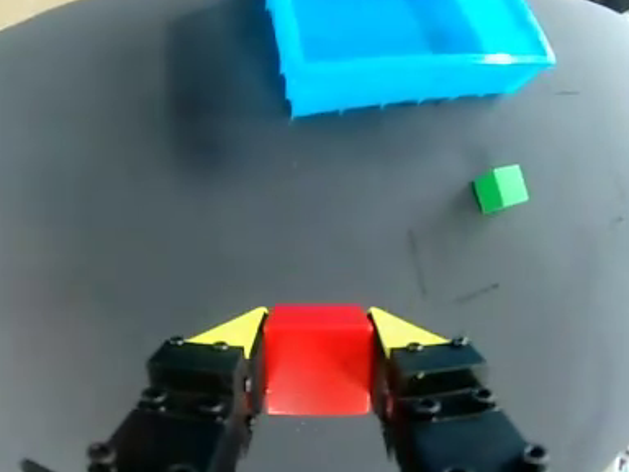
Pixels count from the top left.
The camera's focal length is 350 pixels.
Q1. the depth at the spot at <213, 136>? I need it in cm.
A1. 23.8 cm

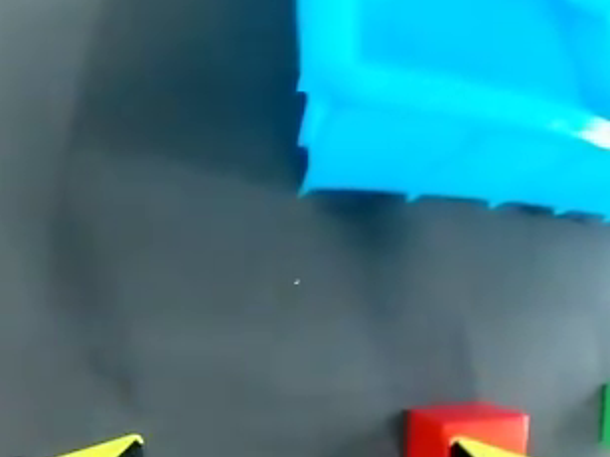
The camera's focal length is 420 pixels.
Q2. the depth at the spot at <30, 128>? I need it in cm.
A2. 14.0 cm

